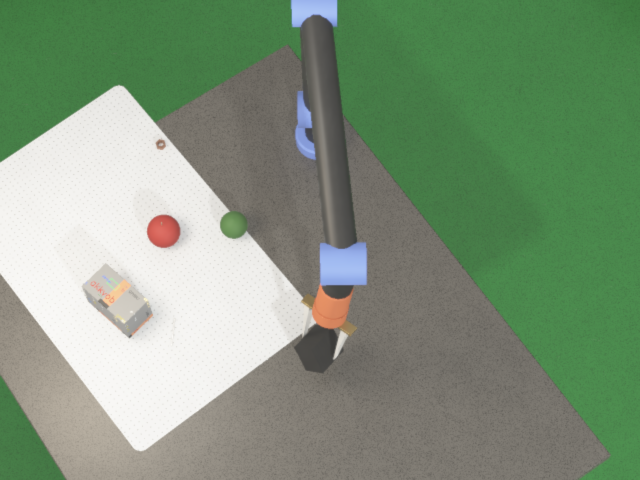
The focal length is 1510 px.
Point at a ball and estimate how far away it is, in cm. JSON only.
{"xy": [233, 224], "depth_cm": 304.0}
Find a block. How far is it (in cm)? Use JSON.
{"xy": [318, 349], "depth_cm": 287.5}
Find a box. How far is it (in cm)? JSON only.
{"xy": [117, 300], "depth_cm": 294.8}
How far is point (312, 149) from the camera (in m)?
3.130
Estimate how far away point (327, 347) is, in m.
2.892
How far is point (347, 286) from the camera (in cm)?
269.7
